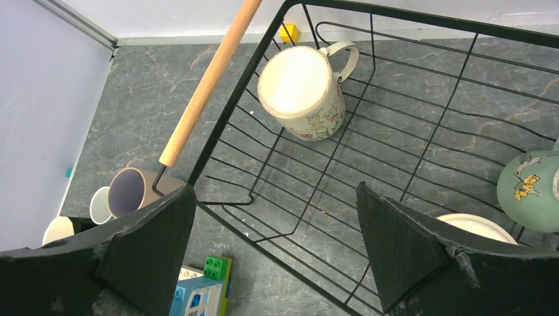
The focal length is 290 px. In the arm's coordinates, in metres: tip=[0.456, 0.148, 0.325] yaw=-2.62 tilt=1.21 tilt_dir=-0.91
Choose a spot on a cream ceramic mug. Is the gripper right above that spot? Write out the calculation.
Cream ceramic mug: pixel (299, 92)
Where the gripper would land: (353, 226)
Gap right in the image ~ -0.035 m
Gap up in the image ~ 0.157 m
Image right, in the arm's axes = (cos(yaw), sin(yaw)) = (cos(-2.62), sin(-2.62)) = (-0.867, -0.498)
Image up, in the arm's axes = (-sin(yaw), cos(yaw)) = (0.498, -0.867)
Move = gap right * image right + gap up * image up = -0.035 * (-0.867, -0.498) + 0.157 * (0.498, -0.867) = (0.109, -0.119) m
Target = tip + move = (0.456, 0.148) + (0.109, -0.119) = (0.565, 0.029) m
Length of the move = sqrt(0.109**2 + (-0.119)**2) = 0.161 m
Lined up (within 0.02 m)? 0.161 >= 0.02, so no
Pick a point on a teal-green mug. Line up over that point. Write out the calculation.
Teal-green mug: pixel (529, 178)
Where the gripper would land: (353, 226)
Gap right in the image ~ 0.196 m
Gap up in the image ~ 0.040 m
Image right, in the arm's axes = (cos(yaw), sin(yaw)) = (cos(-2.62), sin(-2.62)) = (-0.867, -0.498)
Image up, in the arm's axes = (-sin(yaw), cos(yaw)) = (0.498, -0.867)
Move = gap right * image right + gap up * image up = 0.196 * (-0.867, -0.498) + 0.040 * (0.498, -0.867) = (-0.150, -0.132) m
Target = tip + move = (0.456, 0.148) + (-0.150, -0.132) = (0.306, 0.016) m
Length of the move = sqrt((-0.150)**2 + (-0.132)**2) = 0.200 m
Lined up to begin with (within 0.02 m)? 0.200 >= 0.02, so no
